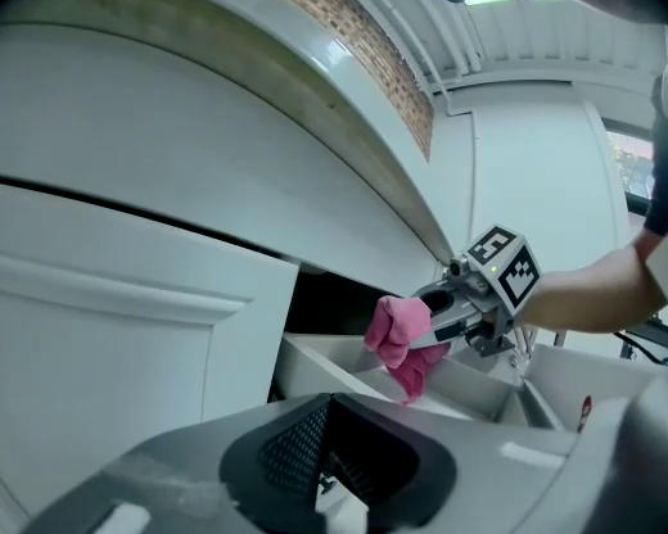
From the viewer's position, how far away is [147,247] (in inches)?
2.71

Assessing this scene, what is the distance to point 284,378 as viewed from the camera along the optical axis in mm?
153

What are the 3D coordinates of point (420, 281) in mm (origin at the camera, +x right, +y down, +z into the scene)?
(144, 22, 307)

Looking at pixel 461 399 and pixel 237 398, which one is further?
pixel 461 399

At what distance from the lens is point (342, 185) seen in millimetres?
155

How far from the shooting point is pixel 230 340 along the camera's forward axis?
105 mm

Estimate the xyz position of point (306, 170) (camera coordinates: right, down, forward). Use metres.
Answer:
(-0.018, -0.068, 0.129)

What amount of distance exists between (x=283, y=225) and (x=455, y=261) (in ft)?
0.718

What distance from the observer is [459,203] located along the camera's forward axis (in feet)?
3.943

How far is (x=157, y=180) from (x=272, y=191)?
0.064m

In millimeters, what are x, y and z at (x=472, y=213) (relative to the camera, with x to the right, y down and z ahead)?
(890, -364, 1117)

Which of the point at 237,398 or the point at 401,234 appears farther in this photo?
the point at 401,234

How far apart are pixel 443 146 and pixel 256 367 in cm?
188.1

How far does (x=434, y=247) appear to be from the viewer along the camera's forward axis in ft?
0.964

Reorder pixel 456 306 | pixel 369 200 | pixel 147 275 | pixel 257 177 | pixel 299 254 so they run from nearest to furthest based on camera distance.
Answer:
pixel 147 275 → pixel 257 177 → pixel 299 254 → pixel 369 200 → pixel 456 306

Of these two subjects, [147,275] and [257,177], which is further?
[257,177]

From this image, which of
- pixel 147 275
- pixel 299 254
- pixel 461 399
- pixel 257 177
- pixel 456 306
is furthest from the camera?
pixel 461 399

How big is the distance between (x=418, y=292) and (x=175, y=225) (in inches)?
11.31

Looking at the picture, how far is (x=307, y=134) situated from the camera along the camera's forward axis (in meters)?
0.125

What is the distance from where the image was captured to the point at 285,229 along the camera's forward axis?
12.4cm

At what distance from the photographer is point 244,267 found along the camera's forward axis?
10.6 cm

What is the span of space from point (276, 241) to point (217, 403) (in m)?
0.120

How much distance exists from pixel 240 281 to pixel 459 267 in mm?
250
